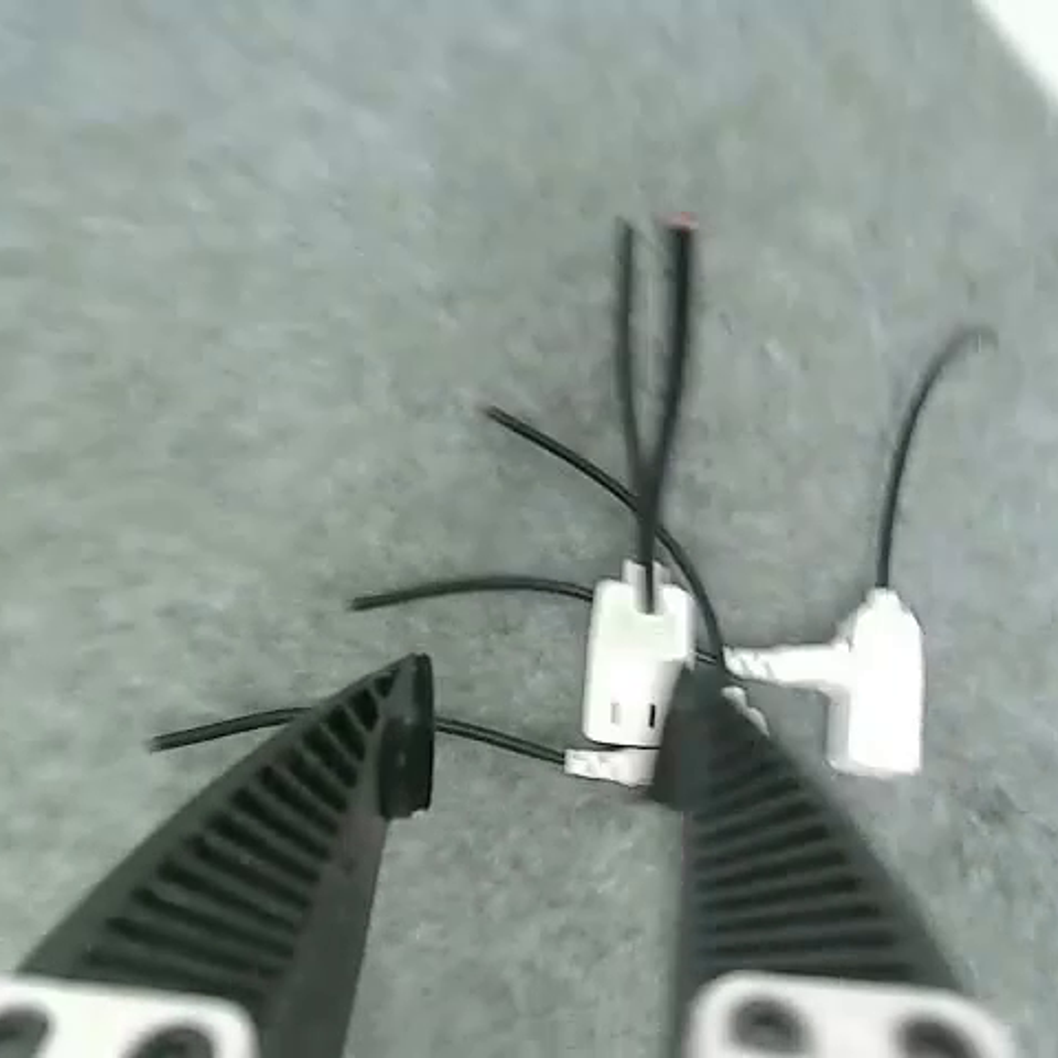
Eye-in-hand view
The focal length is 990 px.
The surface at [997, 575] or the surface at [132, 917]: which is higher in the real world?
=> surface at [132, 917]
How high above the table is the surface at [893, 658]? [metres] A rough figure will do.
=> 0.02
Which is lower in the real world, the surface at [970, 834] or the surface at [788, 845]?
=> surface at [970, 834]
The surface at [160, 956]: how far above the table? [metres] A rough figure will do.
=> 0.23
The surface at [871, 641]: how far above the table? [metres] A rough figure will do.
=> 0.02
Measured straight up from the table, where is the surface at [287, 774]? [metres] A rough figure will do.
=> 0.21
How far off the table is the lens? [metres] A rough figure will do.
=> 0.32
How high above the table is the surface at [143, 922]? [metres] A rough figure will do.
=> 0.23
